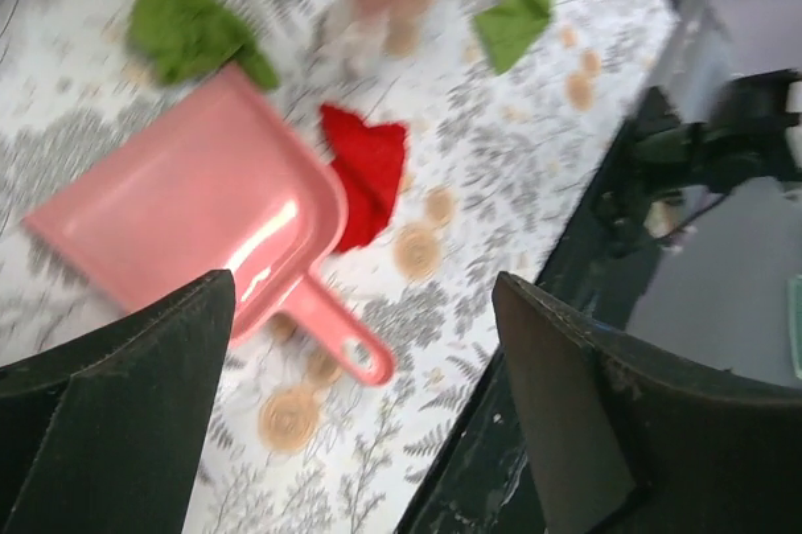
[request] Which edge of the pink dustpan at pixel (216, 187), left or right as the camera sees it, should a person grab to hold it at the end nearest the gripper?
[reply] right
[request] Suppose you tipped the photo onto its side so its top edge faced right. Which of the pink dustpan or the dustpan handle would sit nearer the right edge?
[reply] the pink dustpan
